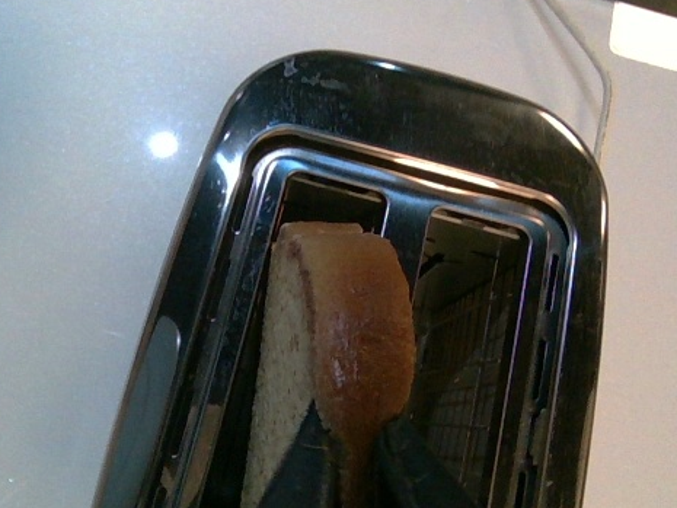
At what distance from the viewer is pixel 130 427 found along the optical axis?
0.594ft

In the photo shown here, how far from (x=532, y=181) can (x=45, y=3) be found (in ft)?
1.281

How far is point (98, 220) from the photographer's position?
386 mm

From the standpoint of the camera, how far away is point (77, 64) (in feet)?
1.367

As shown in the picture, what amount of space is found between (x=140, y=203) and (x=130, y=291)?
0.205ft

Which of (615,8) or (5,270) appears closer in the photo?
(5,270)

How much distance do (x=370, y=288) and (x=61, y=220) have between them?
344 millimetres

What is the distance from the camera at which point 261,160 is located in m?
0.210

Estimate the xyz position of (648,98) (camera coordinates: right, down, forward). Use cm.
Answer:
(24.4, -12.2, 47.7)

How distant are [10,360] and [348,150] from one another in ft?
0.903

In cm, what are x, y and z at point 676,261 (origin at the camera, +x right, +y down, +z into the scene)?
(25.0, 0.6, 44.2)

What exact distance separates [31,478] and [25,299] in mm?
113

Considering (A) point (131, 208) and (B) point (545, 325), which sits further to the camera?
(A) point (131, 208)

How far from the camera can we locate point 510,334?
211mm

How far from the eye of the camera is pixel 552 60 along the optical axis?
1.557ft

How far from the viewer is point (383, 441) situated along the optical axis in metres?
0.086

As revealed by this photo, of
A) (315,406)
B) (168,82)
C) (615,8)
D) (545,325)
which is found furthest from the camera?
(615,8)

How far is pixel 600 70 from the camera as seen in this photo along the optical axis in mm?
470

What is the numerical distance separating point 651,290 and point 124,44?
426 mm

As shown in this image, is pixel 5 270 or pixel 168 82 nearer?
pixel 5 270

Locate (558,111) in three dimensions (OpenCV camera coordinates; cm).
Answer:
(16.8, -10.9, 46.1)

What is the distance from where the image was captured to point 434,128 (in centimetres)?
21.9

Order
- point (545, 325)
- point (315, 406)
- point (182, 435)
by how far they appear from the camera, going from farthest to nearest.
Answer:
point (545, 325) > point (182, 435) > point (315, 406)
